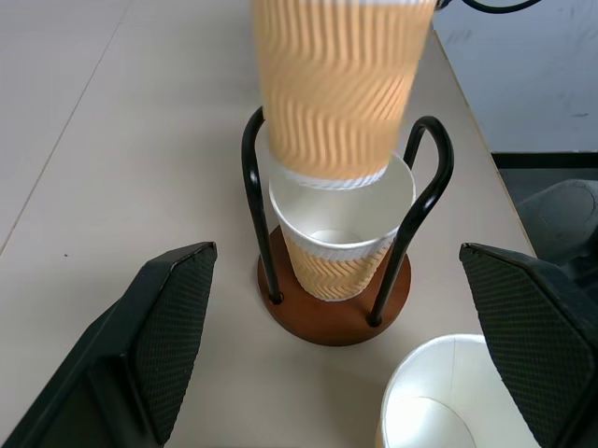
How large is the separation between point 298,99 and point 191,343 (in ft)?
0.268

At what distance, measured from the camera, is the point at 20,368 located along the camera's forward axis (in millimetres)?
231

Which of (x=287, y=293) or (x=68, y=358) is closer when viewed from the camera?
(x=68, y=358)

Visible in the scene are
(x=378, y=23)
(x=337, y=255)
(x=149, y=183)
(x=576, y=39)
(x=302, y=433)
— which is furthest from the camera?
(x=576, y=39)

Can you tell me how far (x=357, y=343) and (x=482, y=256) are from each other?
0.156 m

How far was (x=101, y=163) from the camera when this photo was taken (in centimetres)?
32.3

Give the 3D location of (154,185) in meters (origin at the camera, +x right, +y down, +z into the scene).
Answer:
(-0.120, -0.035, 0.308)

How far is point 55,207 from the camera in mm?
298

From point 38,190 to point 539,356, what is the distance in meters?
0.360

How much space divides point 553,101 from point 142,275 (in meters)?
1.242

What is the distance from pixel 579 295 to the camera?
0.223 ft

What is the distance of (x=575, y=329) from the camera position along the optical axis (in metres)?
0.062

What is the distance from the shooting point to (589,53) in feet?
2.915

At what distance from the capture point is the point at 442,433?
204 mm

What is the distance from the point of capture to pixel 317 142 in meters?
0.133

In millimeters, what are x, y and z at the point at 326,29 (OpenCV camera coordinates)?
(8, -55, 101)

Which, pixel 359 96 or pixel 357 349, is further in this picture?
pixel 357 349

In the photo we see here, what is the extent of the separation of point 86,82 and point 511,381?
452mm

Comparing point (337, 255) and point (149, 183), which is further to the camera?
point (149, 183)

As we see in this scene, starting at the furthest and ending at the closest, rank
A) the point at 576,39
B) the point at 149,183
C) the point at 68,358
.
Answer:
the point at 576,39 → the point at 149,183 → the point at 68,358

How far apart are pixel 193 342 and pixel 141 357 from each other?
0.025 m

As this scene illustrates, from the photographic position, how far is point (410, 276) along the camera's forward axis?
0.251m

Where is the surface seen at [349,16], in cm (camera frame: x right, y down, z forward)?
(1.4, -5.7, 9.8)
